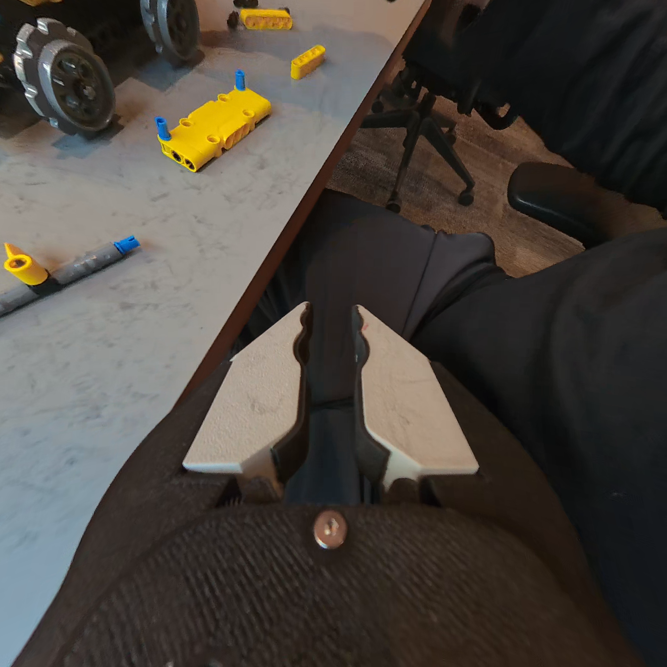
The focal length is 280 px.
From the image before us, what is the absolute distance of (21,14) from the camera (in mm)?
121

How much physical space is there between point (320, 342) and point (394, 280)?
9.6cm

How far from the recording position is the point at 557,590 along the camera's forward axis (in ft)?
0.15

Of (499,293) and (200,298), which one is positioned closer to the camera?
(200,298)

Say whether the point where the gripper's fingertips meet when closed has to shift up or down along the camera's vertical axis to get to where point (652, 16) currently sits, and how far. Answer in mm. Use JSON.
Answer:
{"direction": "up", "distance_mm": 183}

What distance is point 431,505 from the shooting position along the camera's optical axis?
6.1 centimetres

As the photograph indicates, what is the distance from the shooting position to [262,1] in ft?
0.75

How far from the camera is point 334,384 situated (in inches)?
9.48

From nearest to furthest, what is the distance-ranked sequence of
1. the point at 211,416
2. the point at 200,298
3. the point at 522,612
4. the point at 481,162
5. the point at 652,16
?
the point at 522,612 → the point at 211,416 → the point at 200,298 → the point at 652,16 → the point at 481,162

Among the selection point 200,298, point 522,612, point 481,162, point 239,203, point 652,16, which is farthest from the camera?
point 481,162

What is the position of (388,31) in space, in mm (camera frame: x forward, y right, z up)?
(261, 51, 282)

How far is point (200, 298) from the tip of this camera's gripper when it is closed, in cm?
6.5

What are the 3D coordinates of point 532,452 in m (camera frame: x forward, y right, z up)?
(0.128, 0.091, -0.054)

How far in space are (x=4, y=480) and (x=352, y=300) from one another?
0.738 feet

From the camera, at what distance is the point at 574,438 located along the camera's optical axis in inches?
4.61

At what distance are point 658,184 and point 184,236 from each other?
1.131ft

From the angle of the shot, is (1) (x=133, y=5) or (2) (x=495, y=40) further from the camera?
(2) (x=495, y=40)

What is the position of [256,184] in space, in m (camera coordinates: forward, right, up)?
(0.157, -0.043, 0.084)

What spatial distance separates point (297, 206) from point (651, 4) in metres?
0.26

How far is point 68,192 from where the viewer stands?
12.8 centimetres

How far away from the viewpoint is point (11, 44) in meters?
0.12

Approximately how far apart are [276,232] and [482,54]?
0.24m

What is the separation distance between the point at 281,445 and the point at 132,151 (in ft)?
0.56

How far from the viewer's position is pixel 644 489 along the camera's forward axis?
0.318 ft

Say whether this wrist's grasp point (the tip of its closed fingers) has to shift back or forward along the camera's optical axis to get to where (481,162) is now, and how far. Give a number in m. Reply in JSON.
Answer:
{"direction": "forward", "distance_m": 1.266}

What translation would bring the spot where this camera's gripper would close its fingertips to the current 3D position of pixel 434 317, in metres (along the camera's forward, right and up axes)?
(0.095, 0.089, -0.001)

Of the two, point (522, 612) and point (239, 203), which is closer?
point (522, 612)
